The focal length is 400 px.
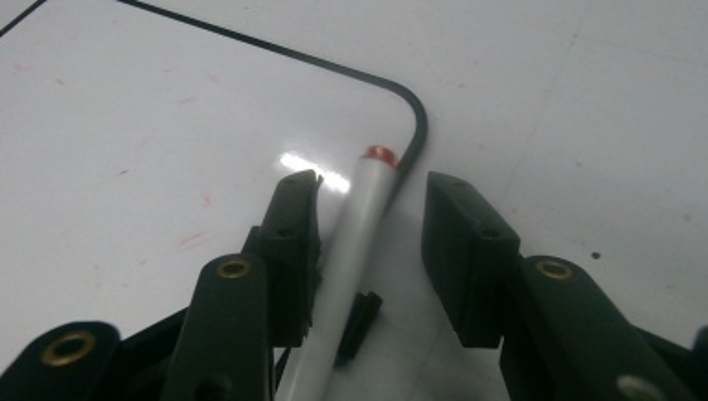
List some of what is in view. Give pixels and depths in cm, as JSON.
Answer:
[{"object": "white marker", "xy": [355, 232], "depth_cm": 9.7}]

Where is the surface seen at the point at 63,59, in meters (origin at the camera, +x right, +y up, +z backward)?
(-0.126, 0.061, -0.166)

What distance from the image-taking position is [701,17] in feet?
0.448

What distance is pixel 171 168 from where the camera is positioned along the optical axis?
13.1 cm

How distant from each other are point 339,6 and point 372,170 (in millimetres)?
88

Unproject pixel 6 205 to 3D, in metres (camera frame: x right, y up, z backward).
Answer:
(-0.120, -0.002, -0.133)

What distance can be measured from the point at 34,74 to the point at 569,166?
8.25 inches

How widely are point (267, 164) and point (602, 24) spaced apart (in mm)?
125

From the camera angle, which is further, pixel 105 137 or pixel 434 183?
pixel 105 137

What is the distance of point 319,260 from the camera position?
0.095 metres

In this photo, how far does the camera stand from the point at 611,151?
11.8 cm

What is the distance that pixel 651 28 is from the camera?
137mm

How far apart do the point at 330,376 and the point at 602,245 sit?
0.255ft

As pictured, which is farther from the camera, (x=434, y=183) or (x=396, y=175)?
(x=396, y=175)

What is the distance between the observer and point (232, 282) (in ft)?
0.210

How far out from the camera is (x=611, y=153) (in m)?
0.118

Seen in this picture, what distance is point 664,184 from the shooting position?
0.367ft

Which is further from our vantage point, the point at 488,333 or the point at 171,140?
the point at 171,140
